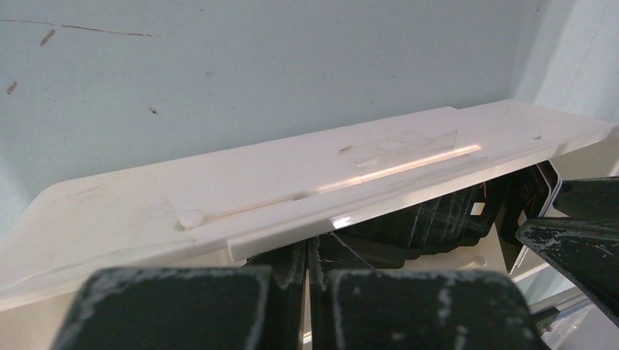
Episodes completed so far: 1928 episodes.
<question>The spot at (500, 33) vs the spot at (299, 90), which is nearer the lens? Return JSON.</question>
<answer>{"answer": "spot at (299, 90)"}</answer>
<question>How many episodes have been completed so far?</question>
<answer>A total of 1928 episodes have been completed so far.</answer>
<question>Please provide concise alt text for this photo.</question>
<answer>A close view of gripper parts in front of a smooth, ledge-like structure with flat, dark objects beneath its edge.</answer>
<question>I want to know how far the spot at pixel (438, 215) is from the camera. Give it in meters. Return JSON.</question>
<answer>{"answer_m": 0.163}</answer>
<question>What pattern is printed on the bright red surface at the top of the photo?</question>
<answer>The surface at the top is not bright red but a pale blue-grey, with a few small marks on it.</answer>
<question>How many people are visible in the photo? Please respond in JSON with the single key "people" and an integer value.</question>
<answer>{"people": 0}</answer>
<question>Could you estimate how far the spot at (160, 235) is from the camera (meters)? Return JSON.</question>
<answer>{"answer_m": 0.084}</answer>
